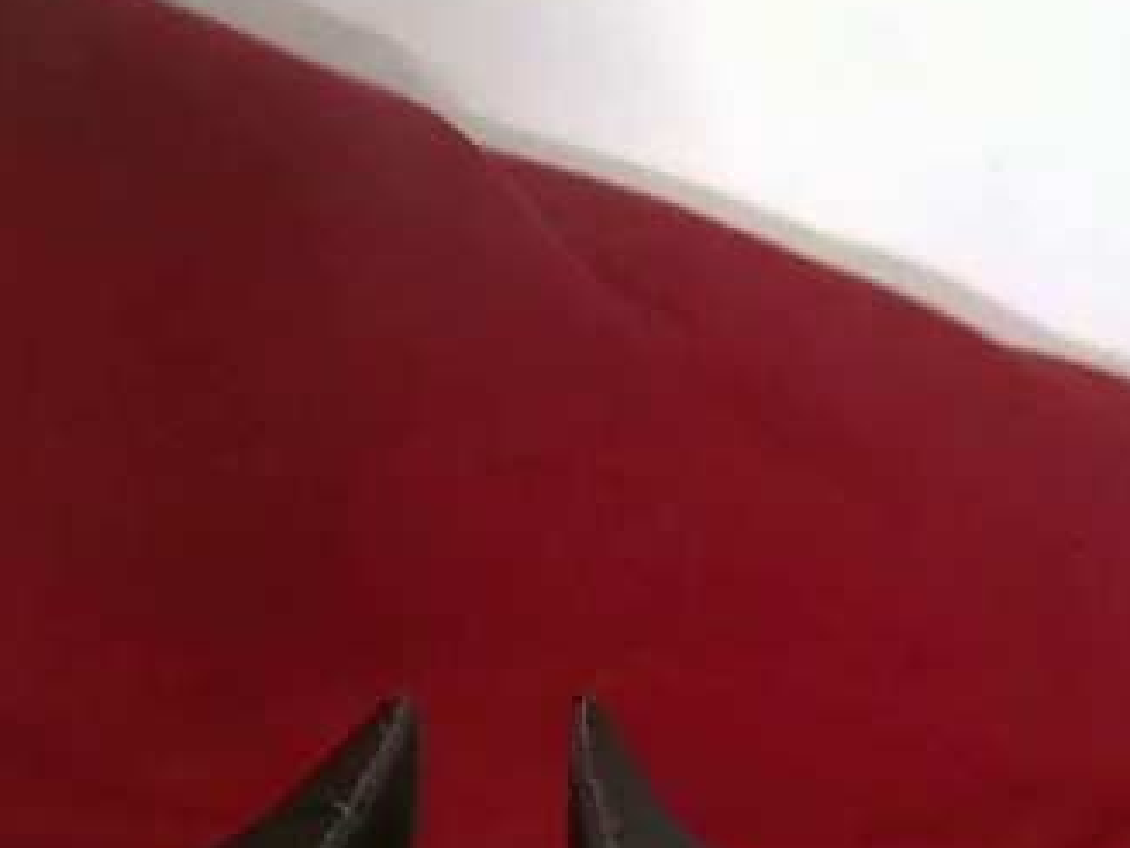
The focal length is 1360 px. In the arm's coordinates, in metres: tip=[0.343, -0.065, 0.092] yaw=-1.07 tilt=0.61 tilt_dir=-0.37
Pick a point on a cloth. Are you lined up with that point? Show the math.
Cloth: at (1, 394)
Spot straight below the gripper: (274, 468)
Error right in the image ≈ -0.037 m
Error up in the image ≈ 0.019 m
Image right, in the arm's axes = (cos(yaw), sin(yaw)) = (cos(-1.07), sin(-1.07)) = (0.480, -0.877)
Image up, in the arm's axes = (-sin(yaw), cos(yaw)) = (0.877, 0.480)
Move = error right × image right + error up × image up = -0.037 × (0.480, -0.877) + 0.019 × (0.877, 0.480) = (-0.001, 0.042) m
Target = tip + move = (0.343, -0.065) + (-0.001, 0.042) = (0.342, -0.023) m
Distance to move = √((-0.001)² + 0.042²) = 0.042 m
Lined up (within 0.02 m)? 0.042 ≥ 0.02, so no
